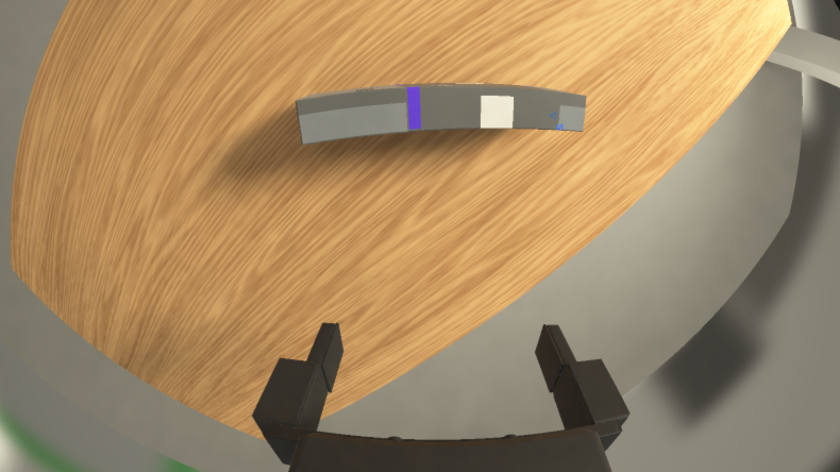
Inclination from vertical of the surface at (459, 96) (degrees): 90
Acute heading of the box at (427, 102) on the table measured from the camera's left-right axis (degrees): 2
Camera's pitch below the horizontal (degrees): 58
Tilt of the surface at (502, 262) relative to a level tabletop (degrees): 0
